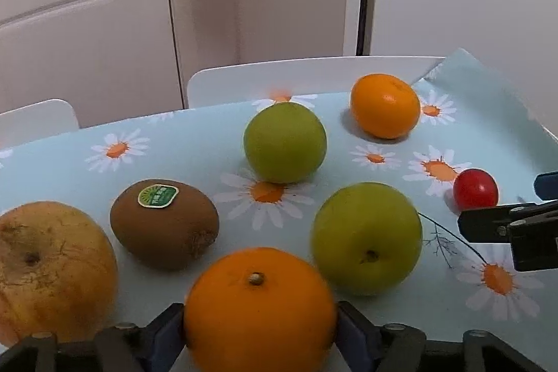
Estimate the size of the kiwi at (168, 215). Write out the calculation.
Physical span ≈ 4.8 cm
Endpoints: (134, 256), (193, 186)
Span in the image = √((193 - 134)² + (256 - 186)²) = 92 px
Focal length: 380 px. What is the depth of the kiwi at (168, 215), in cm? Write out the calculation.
Distance = focal length × physical span / span in the image = 380 × 4.8 / 92 = 19.8 cm
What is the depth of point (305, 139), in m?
0.23
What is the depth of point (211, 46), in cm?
110.2
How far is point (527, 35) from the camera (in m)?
0.41
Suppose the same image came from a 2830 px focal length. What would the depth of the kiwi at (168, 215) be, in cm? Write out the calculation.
Distance = focal length × physical span / span in the image = 2830 × 4.8 / 92 = 147.7 cm
